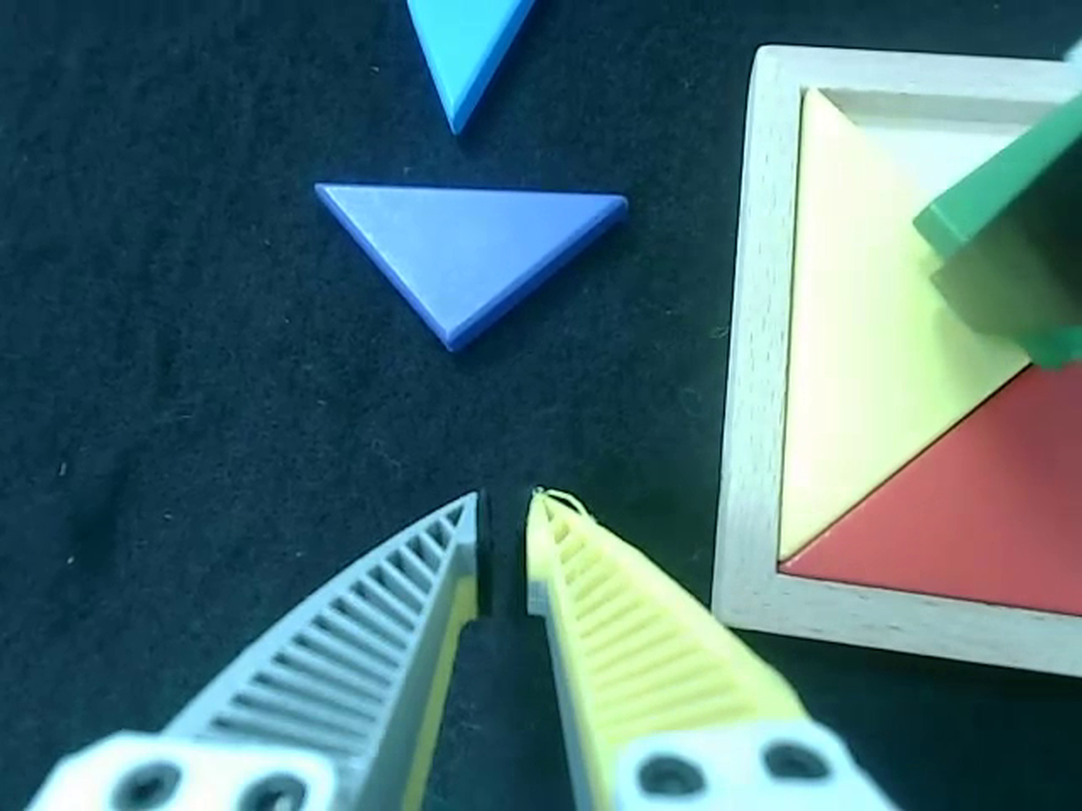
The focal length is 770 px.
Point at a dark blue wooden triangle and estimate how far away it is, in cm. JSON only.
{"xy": [467, 252], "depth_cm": 15.4}
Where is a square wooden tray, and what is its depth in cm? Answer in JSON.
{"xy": [746, 423], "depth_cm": 14.6}
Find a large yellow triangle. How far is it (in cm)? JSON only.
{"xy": [878, 387], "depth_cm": 14.5}
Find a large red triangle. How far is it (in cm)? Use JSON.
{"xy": [966, 524], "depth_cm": 13.8}
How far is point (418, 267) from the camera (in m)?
0.154
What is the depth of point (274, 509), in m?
0.153
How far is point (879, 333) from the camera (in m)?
0.148
